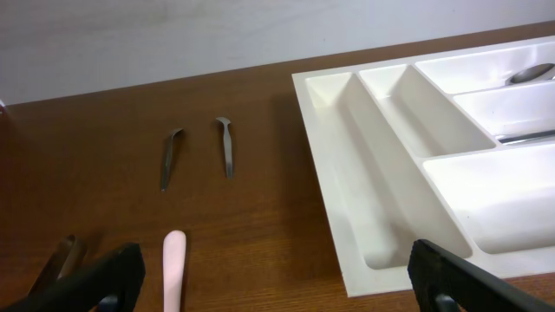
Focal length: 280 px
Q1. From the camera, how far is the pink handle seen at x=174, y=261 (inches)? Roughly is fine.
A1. 10 inches

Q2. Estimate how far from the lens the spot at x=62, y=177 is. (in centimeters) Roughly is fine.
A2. 38 centimeters

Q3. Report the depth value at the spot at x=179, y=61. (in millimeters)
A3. 569 millimeters

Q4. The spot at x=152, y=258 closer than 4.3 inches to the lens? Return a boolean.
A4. false

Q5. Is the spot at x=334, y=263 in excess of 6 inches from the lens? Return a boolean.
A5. true

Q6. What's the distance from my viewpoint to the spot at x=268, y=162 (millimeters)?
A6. 356 millimeters

